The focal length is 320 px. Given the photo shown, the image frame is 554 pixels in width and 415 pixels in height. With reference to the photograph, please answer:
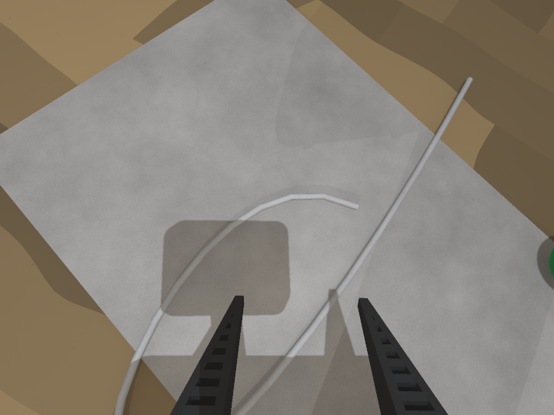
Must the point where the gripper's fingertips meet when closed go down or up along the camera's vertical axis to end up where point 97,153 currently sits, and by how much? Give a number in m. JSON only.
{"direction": "up", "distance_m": 0.082}

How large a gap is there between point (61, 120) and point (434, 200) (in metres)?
0.274

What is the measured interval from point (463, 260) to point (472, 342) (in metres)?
0.054

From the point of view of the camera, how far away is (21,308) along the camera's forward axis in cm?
19.3

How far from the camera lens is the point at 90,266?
7.94 inches

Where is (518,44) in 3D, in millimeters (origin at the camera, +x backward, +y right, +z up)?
(-289, 218, 148)

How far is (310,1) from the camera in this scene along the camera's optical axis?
0.919 ft

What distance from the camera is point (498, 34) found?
290 mm

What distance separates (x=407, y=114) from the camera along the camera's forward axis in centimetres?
25.5

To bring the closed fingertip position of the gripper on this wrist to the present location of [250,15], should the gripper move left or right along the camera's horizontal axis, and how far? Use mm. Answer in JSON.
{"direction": "left", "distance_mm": 33}

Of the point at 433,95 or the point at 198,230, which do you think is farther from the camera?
the point at 433,95

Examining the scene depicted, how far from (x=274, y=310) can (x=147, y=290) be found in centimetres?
8.1

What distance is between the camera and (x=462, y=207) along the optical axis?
0.779ft

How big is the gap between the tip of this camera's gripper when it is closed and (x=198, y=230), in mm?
95

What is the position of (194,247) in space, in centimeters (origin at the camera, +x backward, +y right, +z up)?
(-21.1, -5.4, -2.7)

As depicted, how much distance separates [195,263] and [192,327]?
0.129 ft

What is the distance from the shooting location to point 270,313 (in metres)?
0.204

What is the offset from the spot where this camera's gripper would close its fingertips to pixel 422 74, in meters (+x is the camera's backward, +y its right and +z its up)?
(-0.119, 0.112, 0.156)

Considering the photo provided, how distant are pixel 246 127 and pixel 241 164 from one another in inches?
1.18

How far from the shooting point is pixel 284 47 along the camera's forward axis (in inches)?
10.30

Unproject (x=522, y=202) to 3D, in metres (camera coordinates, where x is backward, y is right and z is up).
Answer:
(-0.245, 0.188, 0.004)

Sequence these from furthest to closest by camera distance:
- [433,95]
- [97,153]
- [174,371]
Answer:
[433,95] → [97,153] → [174,371]

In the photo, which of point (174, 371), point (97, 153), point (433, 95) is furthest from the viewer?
point (433, 95)

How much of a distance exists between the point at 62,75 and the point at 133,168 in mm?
94

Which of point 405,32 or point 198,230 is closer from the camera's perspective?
point 198,230

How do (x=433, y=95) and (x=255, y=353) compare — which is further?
(x=433, y=95)

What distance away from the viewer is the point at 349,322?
20.7 centimetres
